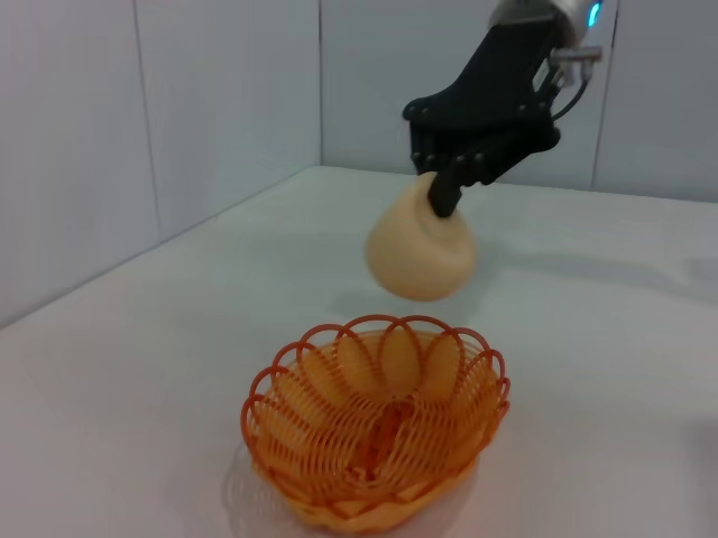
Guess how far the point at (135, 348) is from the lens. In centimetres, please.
50.7 cm
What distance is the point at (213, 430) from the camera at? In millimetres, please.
416 mm
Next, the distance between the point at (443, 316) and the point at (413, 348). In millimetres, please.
130 mm
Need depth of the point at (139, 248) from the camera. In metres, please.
0.670 m
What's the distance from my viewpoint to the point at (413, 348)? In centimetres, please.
43.9 cm
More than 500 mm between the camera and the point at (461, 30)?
yes
